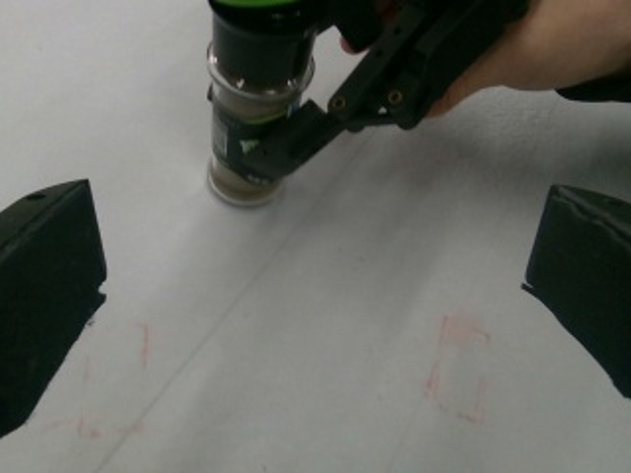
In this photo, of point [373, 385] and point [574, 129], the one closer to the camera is point [373, 385].
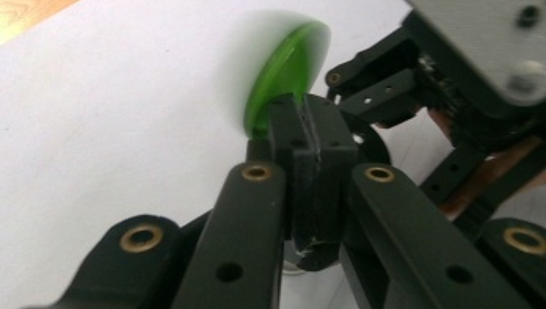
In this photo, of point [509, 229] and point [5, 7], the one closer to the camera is point [509, 229].
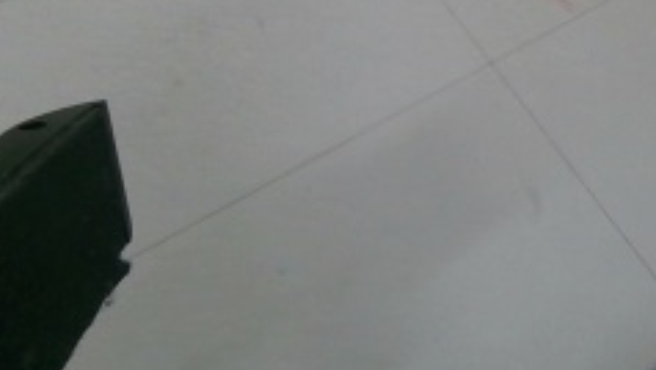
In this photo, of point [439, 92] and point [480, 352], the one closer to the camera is point [480, 352].
